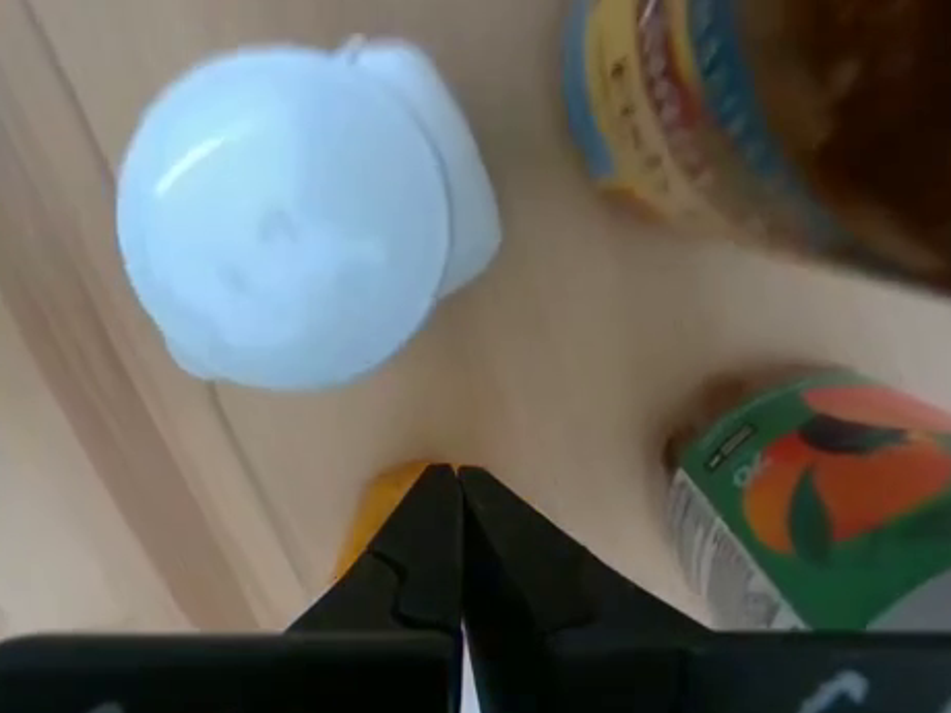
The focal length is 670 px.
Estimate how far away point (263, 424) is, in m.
0.175
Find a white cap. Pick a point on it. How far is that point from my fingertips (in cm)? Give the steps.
Where the fingertips would meet: pixel (464, 489), depth: about 10.9 cm
White cap: pixel (286, 238), depth: about 7.7 cm
Ahead = object depth - fingertip depth = 7.7 - 10.9 = -3.2 cm
Right of the fingertips: about -2.3 cm
Down from the fingertips: about -3.4 cm
Straight-line distance = sqrt(ahead^2 + right^2 + down^2) = sqrt((-3.2)^2 + (-2.3)^2 + (-3.4)^2) = 5.2 cm
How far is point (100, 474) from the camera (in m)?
0.234
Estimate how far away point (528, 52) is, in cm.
14.5
